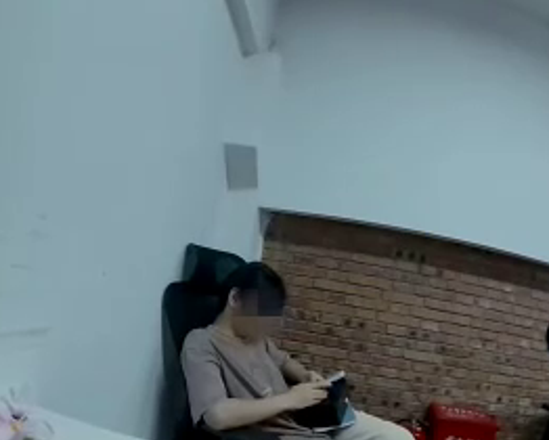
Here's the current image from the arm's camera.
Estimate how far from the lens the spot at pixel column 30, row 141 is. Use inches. Maybe 19.6 inches.
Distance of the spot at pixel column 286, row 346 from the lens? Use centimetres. Close to 162.7 centimetres.
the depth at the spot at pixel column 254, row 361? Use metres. Close to 1.025 metres.
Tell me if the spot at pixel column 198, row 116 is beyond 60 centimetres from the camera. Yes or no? Yes.
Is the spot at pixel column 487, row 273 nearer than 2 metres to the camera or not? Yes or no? Yes.
